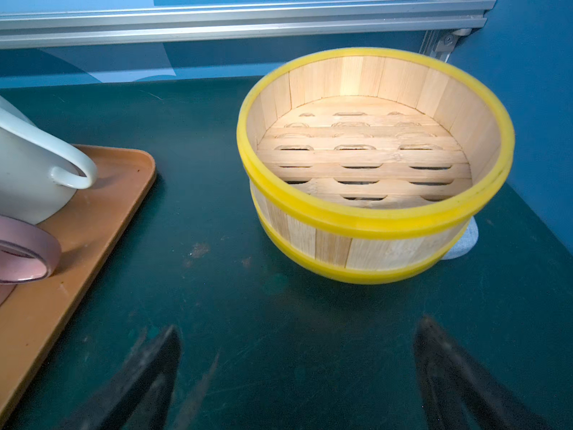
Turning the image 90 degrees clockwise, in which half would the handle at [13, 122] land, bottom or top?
top
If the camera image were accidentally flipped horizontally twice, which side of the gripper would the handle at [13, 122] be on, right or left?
left
